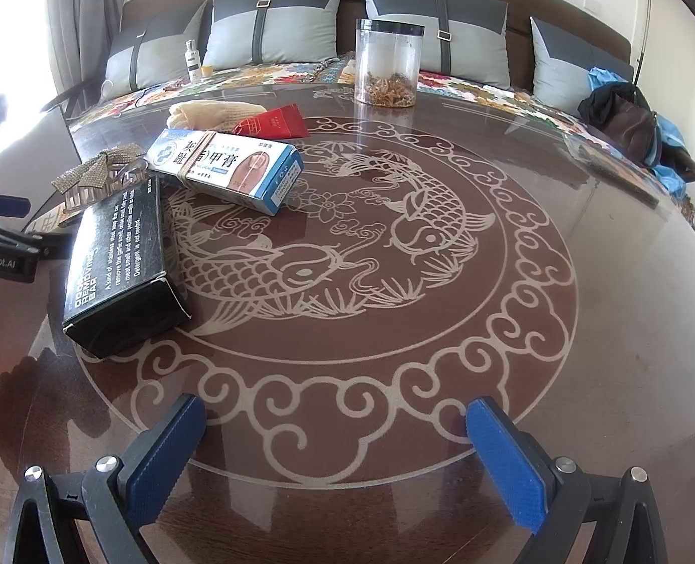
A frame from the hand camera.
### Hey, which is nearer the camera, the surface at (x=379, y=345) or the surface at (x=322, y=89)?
the surface at (x=379, y=345)

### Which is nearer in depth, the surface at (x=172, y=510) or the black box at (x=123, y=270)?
the surface at (x=172, y=510)

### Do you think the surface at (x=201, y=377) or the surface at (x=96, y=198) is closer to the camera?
the surface at (x=201, y=377)

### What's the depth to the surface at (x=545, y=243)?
18.3 cm

